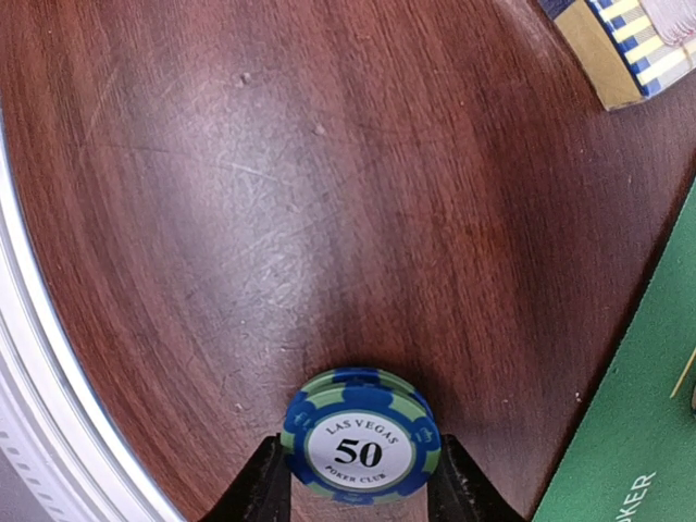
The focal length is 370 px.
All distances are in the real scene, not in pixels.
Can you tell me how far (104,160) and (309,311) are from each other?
75mm

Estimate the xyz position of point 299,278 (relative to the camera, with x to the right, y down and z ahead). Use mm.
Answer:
(-13, 5, 91)

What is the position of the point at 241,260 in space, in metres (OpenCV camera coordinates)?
(-0.028, 0.001, 0.091)

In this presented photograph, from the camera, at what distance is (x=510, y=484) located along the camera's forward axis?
10.0cm

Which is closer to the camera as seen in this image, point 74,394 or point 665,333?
point 665,333

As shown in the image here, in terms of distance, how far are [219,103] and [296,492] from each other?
9.4cm

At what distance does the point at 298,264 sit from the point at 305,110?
0.037m

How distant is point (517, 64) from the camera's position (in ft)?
0.245

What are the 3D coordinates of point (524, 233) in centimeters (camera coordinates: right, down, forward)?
(4.2, -0.6, 8.3)

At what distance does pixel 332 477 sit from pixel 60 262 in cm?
11.0

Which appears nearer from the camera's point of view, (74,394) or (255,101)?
(255,101)

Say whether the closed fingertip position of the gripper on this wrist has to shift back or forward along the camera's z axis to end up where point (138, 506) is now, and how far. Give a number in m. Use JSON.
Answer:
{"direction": "forward", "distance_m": 0.029}

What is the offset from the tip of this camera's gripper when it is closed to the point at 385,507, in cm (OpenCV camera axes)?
(0.9, 3.0, 1.4)

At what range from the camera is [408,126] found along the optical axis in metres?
0.081

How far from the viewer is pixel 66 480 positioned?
12.4cm

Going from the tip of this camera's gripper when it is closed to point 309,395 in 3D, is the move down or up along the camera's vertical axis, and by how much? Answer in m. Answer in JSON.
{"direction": "up", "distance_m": 0.022}

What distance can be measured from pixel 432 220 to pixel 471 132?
23 millimetres

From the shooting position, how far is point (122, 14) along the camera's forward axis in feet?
0.259

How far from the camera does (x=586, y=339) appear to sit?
0.087m

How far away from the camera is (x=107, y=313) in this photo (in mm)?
100

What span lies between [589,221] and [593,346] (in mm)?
36

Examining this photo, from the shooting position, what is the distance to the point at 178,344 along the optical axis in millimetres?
99

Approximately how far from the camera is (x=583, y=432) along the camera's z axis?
0.300 ft

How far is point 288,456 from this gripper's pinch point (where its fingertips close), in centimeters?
2.1
